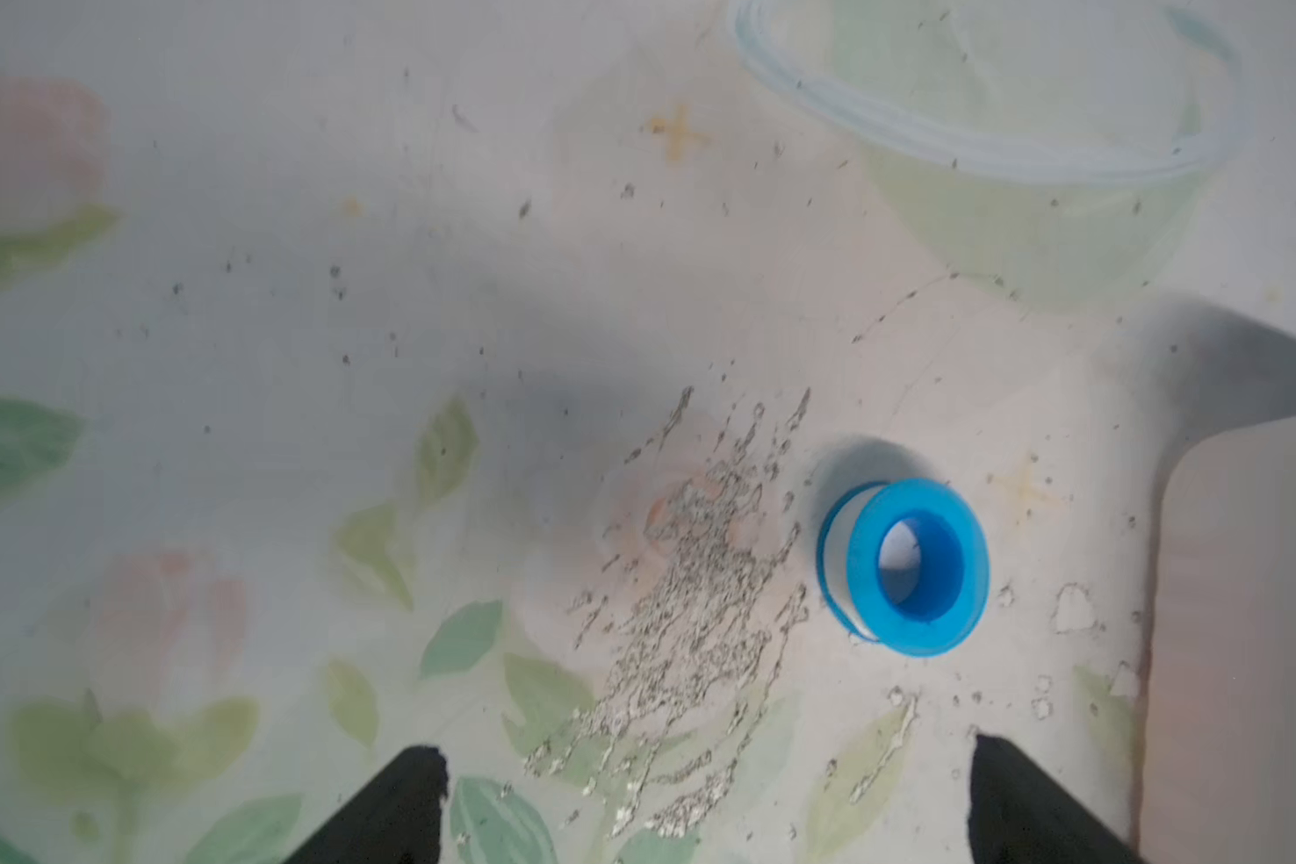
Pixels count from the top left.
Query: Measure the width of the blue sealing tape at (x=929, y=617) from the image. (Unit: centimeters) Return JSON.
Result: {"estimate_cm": 5.8}
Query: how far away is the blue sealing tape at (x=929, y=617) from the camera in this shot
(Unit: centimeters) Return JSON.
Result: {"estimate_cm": 19.5}
